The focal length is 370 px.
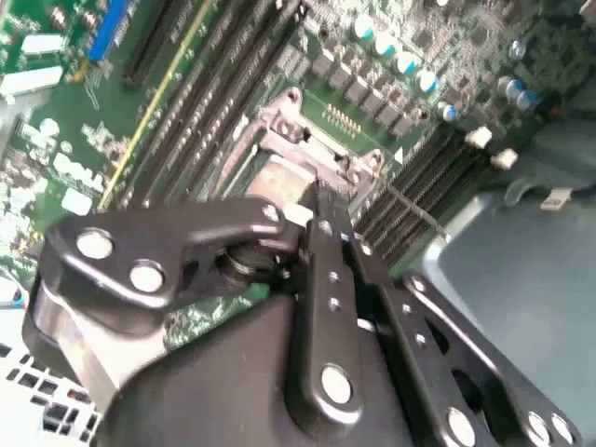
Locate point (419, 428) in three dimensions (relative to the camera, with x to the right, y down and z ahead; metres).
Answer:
(0.023, 0.039, 0.068)

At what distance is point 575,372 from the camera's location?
0.131 metres

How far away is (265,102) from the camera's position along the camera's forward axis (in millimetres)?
184

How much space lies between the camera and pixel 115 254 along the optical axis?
0.072 m

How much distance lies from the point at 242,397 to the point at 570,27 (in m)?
0.215

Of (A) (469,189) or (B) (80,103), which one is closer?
(B) (80,103)

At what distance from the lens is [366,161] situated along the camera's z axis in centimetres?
20.0

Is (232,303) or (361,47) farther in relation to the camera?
(232,303)

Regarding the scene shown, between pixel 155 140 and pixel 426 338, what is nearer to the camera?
pixel 426 338

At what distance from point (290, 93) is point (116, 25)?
8.4 centimetres

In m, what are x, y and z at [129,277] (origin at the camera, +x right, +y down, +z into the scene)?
(-0.031, 0.011, 0.069)

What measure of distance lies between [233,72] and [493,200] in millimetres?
157

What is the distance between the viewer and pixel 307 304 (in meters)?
0.083

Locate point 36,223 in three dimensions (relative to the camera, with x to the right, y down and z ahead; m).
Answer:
(-0.149, 0.001, 0.210)

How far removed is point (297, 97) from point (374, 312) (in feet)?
0.399

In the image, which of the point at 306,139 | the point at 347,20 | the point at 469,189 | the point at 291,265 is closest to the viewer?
the point at 291,265

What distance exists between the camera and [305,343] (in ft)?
0.230

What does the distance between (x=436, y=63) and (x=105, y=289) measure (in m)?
0.178

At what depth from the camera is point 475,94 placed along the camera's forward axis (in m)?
0.188

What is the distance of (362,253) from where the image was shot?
12.5 cm

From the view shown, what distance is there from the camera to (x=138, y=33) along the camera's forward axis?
0.168 meters

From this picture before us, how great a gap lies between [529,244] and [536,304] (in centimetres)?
3.1

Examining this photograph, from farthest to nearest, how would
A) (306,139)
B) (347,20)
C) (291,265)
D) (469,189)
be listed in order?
(469,189)
(306,139)
(347,20)
(291,265)
